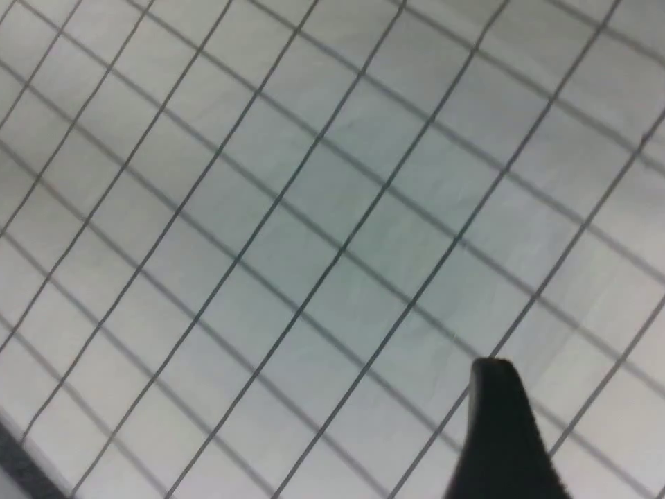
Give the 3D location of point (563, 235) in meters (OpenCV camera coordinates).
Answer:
(0.115, -0.007, 0.310)

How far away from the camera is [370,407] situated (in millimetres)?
332

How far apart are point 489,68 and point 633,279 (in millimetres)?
131

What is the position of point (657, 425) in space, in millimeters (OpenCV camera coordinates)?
(151, 82, 286)

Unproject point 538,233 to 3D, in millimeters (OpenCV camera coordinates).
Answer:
(104, -8, 314)

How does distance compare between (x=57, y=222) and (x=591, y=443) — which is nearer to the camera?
(x=591, y=443)

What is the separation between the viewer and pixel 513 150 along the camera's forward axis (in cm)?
32.3

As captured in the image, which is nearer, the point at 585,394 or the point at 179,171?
the point at 585,394

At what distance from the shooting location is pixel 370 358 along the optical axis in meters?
0.33

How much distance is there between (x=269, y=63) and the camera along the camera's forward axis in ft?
1.23

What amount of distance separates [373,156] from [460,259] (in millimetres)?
75

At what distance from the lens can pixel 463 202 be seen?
32.8 centimetres

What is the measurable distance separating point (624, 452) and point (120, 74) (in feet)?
1.19

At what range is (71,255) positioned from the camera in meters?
0.41

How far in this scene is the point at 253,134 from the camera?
1.227ft

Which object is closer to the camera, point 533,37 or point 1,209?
point 533,37

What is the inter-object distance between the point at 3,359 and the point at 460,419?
29.1cm

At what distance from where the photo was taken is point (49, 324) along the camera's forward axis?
1.323 ft

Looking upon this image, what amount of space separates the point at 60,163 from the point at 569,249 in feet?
1.04

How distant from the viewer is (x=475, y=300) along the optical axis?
1.051 ft
